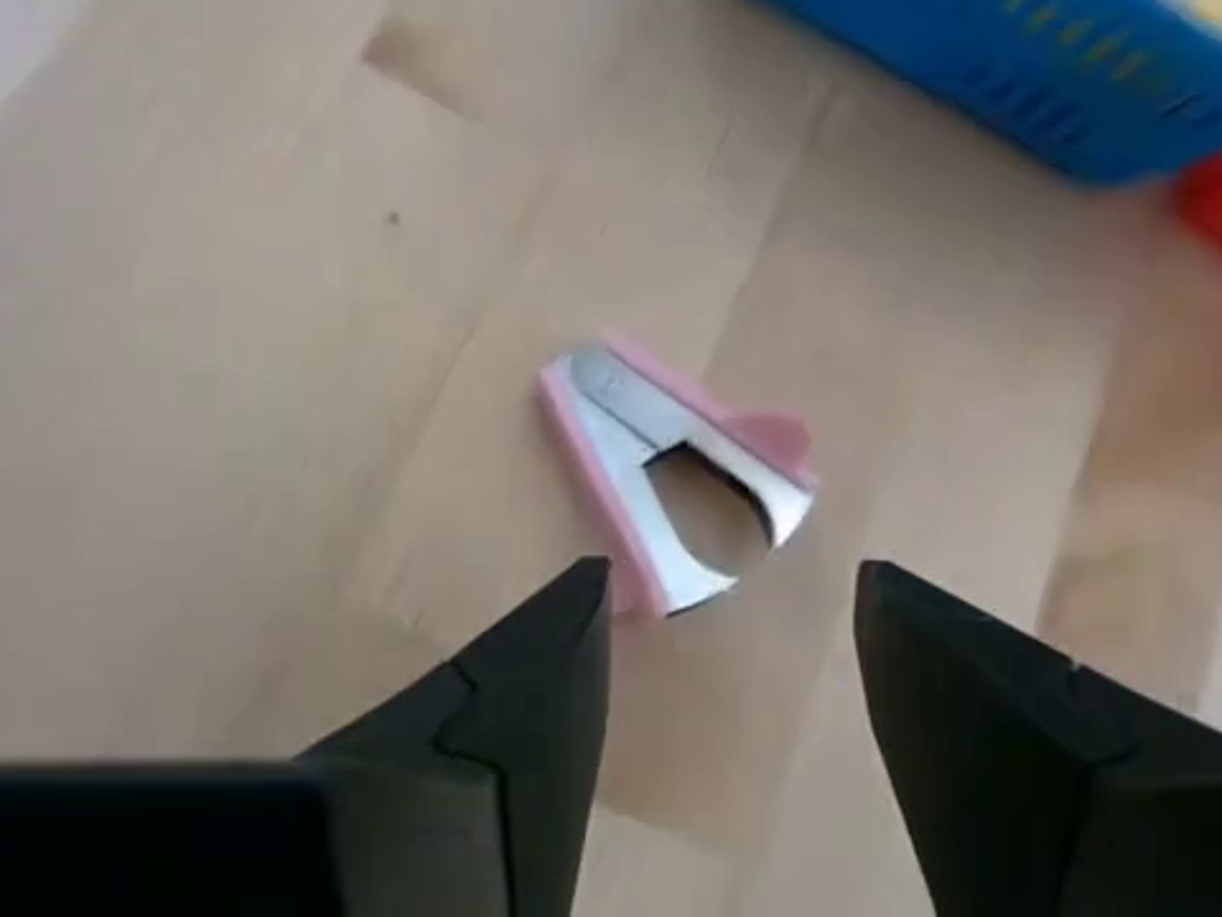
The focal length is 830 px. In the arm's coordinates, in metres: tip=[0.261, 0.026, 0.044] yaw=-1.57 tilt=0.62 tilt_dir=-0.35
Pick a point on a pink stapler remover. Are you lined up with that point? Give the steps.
Pink stapler remover: pixel (673, 477)
Spot straight below the gripper: (647, 614)
Gap right in the picture ≈ 0.006 m
Gap up in the picture ≈ 0.028 m
Picture right, in the arm's axes = (cos(yaw), sin(yaw)) = (cos(-1.57), sin(-1.57)) = (0.001, -1.000)
Picture up, in the arm's axes = (-sin(yaw), cos(yaw)) = (1.000, 0.001)
Move = gap right × picture right + gap up × picture up = 0.006 × (0.001, -1.000) + 0.028 × (1.000, 0.001) = (0.028, -0.006) m
Target = tip + move = (0.261, 0.026) + (0.028, -0.006) = (0.289, 0.020) m
Distance to move = √(0.028² + (-0.006)²) = 0.029 m
Lined up (within 0.02 m)? 0.029 ≥ 0.02, so no
